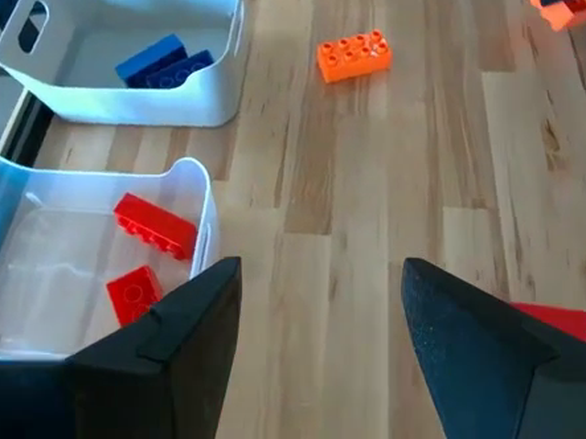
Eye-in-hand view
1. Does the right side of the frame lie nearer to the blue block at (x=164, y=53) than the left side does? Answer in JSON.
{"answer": "no"}
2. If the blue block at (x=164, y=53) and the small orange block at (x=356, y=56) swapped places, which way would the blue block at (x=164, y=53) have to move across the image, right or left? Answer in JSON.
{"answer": "right"}
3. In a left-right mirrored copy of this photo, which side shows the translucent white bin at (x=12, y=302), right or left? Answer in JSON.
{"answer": "right"}
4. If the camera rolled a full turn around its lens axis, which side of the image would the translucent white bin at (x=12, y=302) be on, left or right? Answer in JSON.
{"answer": "left"}
